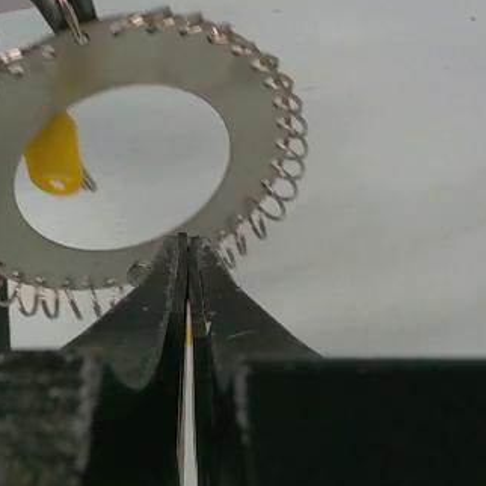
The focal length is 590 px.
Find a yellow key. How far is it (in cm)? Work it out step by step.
Pixel: (55, 163)
Edge pixels: (26, 160), (78, 152)
Apparent size = √((78 - 26)² + (160 - 152)²) = 53 px
True size ≈ 1.8 cm
Depth = focal length · true size / apparent size = 590 · 1.8 / 53 = 20.0 cm
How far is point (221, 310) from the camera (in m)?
0.10
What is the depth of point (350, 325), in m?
0.43
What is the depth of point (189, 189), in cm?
52.6
